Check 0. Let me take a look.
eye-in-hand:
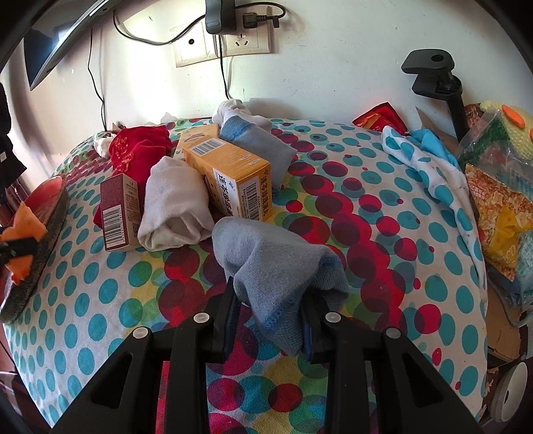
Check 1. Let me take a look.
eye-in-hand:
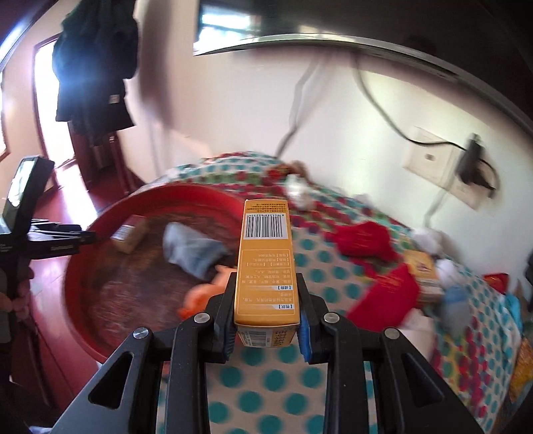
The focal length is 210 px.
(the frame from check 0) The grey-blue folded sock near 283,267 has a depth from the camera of 3.5 in.
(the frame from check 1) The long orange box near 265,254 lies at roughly 4.2 in from the camera.
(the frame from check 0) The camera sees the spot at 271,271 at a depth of 3.5 in.
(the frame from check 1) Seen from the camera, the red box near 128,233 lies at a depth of 10.5 in.
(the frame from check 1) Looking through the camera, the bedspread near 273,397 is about 5.9 in away.
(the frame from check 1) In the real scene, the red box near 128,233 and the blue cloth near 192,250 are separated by 5.1 in, point to point.
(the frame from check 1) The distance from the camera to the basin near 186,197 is 14.7 in.
